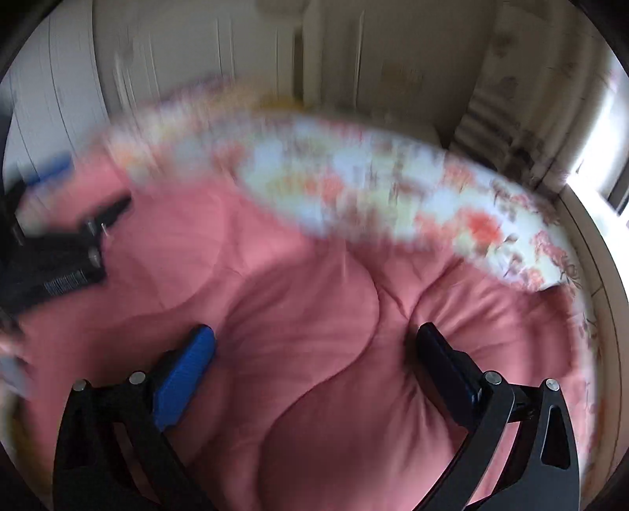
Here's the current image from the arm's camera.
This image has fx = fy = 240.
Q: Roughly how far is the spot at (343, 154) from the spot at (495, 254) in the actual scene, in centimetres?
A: 23.8 centimetres
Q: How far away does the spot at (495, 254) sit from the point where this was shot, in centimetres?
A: 21.8 centimetres
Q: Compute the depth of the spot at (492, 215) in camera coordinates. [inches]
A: 10.2 inches
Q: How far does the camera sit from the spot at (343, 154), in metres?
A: 0.318 metres
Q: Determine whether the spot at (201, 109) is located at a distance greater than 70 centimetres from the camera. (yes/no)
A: no
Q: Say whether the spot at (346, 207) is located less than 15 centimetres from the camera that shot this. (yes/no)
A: no
